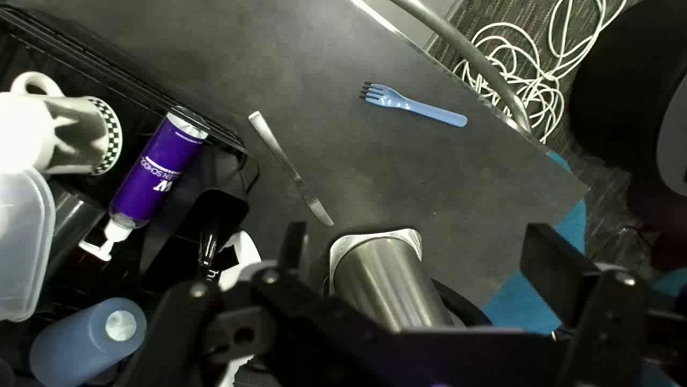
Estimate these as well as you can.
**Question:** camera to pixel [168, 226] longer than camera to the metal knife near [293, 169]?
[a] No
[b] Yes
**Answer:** [a]

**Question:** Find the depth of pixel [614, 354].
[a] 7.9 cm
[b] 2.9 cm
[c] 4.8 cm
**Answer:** [a]

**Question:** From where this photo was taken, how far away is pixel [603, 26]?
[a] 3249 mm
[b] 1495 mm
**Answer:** [b]

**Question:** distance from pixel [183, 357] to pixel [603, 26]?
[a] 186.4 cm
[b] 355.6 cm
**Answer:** [a]

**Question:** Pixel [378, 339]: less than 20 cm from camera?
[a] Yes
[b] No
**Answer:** [a]

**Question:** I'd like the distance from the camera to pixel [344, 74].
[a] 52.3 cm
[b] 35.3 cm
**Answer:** [a]

